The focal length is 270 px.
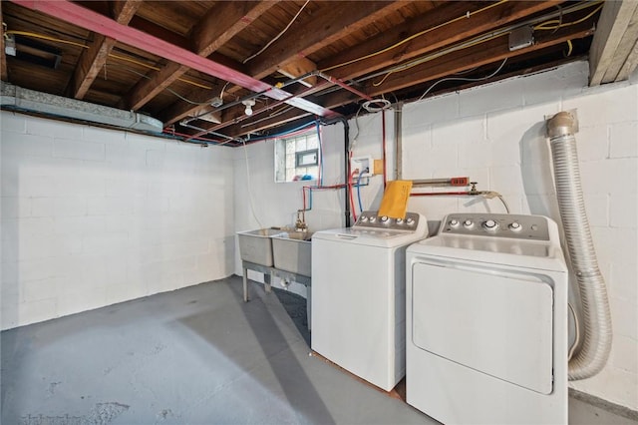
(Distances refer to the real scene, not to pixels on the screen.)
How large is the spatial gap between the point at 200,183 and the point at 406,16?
329 centimetres

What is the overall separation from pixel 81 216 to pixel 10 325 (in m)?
1.13

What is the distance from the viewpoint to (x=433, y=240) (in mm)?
1696

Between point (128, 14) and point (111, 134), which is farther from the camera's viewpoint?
point (111, 134)

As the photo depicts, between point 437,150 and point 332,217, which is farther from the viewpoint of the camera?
point 332,217

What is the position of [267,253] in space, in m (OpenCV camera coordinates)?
(-0.54, 0.43, 2.82)

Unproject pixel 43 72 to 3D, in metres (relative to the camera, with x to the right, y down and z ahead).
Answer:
(-2.30, -1.17, 2.25)

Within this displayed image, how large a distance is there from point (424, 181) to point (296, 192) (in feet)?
5.29

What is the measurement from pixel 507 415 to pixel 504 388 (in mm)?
132

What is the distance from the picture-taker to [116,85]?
250 cm

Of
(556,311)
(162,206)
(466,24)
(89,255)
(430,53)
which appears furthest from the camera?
(162,206)

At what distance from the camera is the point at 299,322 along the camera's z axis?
2672 mm

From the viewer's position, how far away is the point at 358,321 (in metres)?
1.82

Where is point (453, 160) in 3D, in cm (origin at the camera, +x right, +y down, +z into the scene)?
(105, -41, 212)

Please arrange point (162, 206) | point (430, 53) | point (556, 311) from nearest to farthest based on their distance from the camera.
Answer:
point (556, 311)
point (430, 53)
point (162, 206)

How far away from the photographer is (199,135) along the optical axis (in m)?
3.40

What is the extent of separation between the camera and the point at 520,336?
1234mm

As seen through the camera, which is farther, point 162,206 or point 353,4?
point 162,206

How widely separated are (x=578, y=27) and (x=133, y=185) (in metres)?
4.10

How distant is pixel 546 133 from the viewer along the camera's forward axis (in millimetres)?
1719

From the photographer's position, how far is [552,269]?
1.16 m

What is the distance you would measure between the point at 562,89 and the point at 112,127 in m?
4.12

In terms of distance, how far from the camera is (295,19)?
1557 mm
